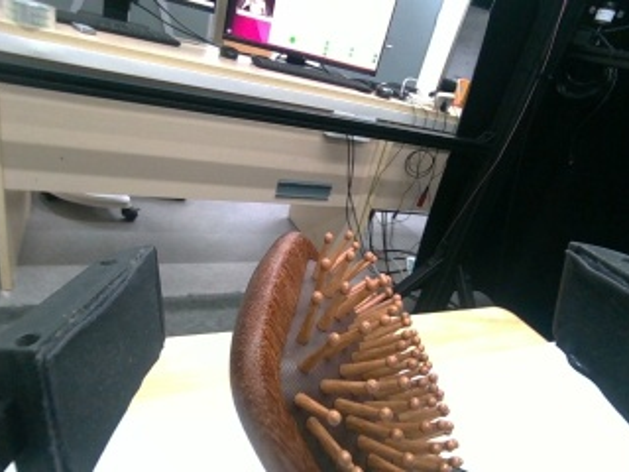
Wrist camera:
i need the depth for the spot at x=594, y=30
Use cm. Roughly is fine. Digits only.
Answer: 118
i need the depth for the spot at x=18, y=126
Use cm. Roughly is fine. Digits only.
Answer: 107
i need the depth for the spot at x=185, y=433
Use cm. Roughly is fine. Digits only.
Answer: 29
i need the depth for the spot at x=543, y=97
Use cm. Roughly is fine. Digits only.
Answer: 125
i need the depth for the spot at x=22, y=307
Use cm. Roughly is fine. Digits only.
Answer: 118
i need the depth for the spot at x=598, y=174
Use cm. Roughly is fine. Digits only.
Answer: 125
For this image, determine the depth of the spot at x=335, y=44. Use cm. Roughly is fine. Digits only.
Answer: 158
